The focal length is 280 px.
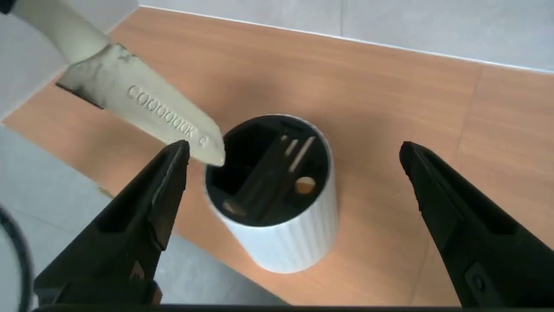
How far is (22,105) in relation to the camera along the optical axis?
0.91 m

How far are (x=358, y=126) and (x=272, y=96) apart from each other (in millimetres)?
225

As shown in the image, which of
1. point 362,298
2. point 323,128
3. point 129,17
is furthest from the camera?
point 129,17

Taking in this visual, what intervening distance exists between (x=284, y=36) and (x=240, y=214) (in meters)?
0.62

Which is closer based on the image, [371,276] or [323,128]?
[371,276]

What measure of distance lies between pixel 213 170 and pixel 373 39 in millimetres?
520

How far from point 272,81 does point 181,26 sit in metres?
0.45

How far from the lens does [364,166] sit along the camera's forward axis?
52.8 cm

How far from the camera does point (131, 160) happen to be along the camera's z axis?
66.2 cm

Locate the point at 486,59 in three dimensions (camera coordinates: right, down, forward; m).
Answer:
(0.422, -0.191, 0.554)

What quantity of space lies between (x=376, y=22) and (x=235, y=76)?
1.224ft

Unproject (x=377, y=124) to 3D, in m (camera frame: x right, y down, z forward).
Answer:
(0.212, -0.064, 0.580)

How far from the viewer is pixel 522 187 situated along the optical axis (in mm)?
450

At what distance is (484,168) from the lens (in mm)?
481

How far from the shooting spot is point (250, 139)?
13.88 inches

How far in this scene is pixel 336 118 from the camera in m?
0.61

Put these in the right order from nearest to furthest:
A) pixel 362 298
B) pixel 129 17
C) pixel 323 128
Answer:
pixel 362 298, pixel 323 128, pixel 129 17

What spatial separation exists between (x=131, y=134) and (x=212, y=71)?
0.914 ft

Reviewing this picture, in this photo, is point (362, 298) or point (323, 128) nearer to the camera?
point (362, 298)

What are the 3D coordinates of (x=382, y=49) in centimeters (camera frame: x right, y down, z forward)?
(25.0, -24.7, 65.5)

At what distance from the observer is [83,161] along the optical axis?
0.70 meters

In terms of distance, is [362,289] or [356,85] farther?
[356,85]

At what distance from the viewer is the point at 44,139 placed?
2.578 feet
